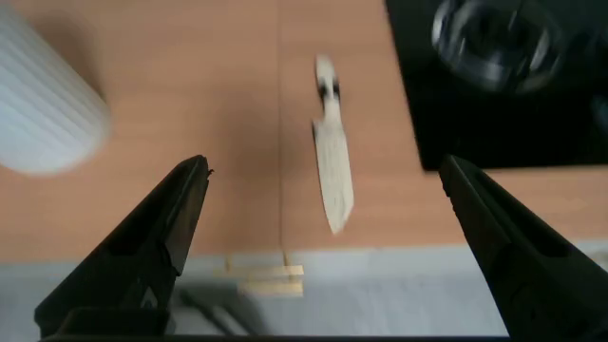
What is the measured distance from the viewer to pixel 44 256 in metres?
0.381

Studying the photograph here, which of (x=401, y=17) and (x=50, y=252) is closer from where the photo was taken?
(x=50, y=252)

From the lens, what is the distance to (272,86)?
0.468m

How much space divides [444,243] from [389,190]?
0.314 feet

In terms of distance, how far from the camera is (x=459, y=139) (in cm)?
44.5

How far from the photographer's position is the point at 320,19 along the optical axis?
52.1 cm

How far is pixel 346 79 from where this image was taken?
0.480m

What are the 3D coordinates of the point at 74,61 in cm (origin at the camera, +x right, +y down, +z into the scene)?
(-35.1, -16.6, 48.2)

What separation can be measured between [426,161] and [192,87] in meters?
0.350

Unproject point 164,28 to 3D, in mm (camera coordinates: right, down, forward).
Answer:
(-218, -223, 499)

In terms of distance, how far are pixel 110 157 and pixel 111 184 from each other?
4.1 centimetres

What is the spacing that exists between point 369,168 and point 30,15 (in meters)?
0.587

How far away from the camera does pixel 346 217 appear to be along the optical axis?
404mm

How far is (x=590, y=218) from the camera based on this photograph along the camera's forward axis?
1.301 ft

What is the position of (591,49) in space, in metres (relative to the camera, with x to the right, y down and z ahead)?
(0.456, -0.187, 0.491)

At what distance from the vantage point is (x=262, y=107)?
1.491ft

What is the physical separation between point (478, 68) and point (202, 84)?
42.5 cm

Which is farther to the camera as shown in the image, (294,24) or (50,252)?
(294,24)

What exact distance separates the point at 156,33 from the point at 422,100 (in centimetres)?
42.6

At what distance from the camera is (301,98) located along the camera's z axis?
0.465 metres
